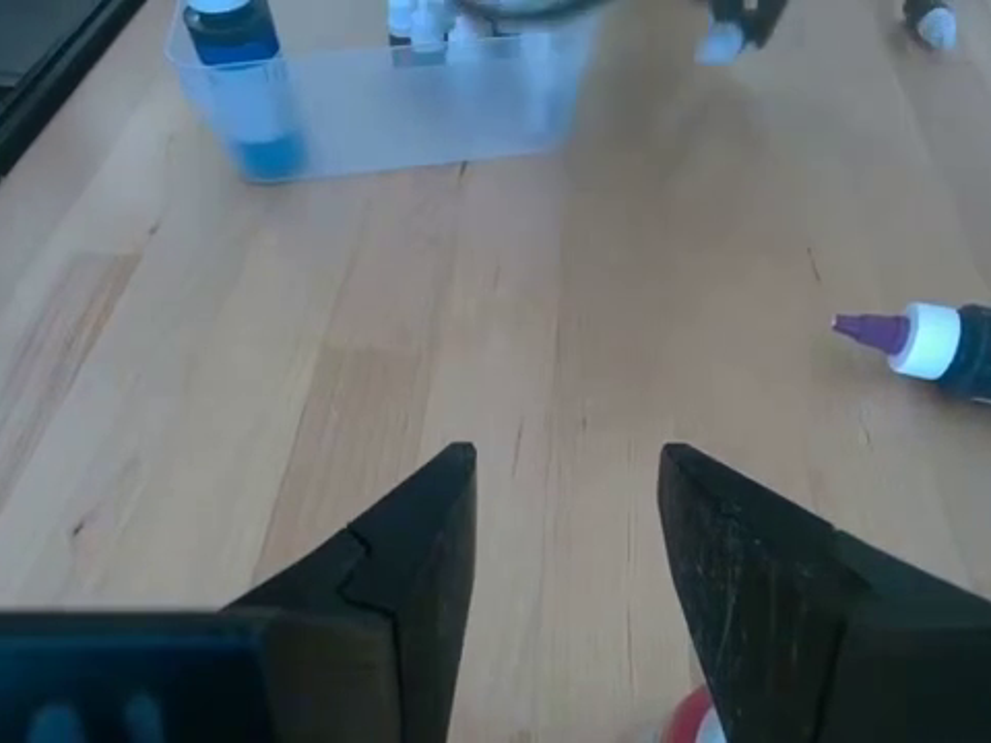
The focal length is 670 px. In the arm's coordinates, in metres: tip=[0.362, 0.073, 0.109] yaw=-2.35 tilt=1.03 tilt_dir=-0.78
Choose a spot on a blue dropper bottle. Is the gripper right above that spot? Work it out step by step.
Blue dropper bottle: pixel (263, 93)
Going straight down, the gripper lands at: (545, 670)
Gap right in the image ≈ -0.115 m
Gap up in the image ≈ 0.216 m
Image right, in the arm's axes = (cos(yaw), sin(yaw)) = (cos(-2.35), sin(-2.35)) = (-0.703, -0.711)
Image up, in the arm's axes = (-sin(yaw), cos(yaw)) = (0.711, -0.703)
Move = gap right × image right + gap up × image up = -0.115 × (-0.703, -0.711) + 0.216 × (0.711, -0.703) = (0.234, -0.070) m
Target = tip + move = (0.362, 0.073) + (0.234, -0.070) = (0.596, 0.003) m
Distance to move = √(0.234² + (-0.070)²) = 0.244 m
Lined up (within 0.02 m)? 0.244 ≥ 0.02, so no
